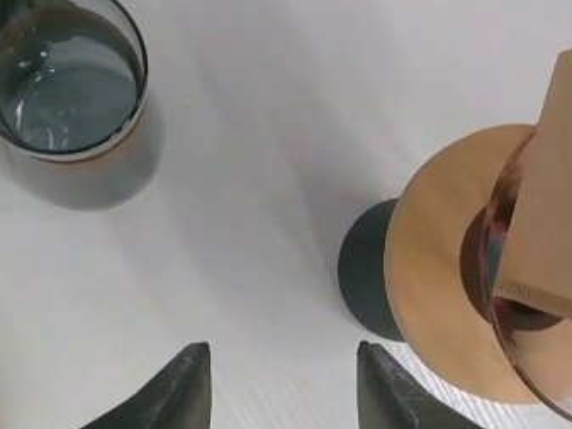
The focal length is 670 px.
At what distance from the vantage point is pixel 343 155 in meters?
0.419

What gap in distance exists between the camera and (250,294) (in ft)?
1.308

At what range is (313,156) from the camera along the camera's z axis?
41.5cm

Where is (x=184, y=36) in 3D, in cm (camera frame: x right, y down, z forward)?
(-6.1, -10.5, 40.7)

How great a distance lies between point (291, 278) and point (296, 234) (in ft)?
0.089

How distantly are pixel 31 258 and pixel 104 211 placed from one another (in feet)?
0.161

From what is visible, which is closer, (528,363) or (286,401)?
(528,363)

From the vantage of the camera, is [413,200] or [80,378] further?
[80,378]

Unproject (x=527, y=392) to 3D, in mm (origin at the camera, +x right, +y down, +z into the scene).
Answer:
(101, 75, 272)

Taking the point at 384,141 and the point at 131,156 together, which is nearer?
the point at 131,156

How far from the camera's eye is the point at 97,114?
38.7 centimetres

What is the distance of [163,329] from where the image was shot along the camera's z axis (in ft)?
1.269

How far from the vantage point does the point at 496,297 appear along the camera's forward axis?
204 mm

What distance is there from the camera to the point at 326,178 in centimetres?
41.5

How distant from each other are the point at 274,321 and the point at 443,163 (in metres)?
0.165

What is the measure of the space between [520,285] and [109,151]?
0.597 ft

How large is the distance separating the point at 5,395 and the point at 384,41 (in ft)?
1.026

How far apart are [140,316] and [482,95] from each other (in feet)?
0.854

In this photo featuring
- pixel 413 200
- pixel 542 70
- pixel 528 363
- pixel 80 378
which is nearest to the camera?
pixel 528 363

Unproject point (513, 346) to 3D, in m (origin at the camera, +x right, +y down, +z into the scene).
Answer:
(0.071, 0.042, 0.204)

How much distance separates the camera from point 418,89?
43.3cm

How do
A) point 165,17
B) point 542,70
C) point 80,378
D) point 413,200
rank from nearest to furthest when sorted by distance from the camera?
point 413,200
point 80,378
point 165,17
point 542,70

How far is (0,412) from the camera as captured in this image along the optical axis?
36.5cm
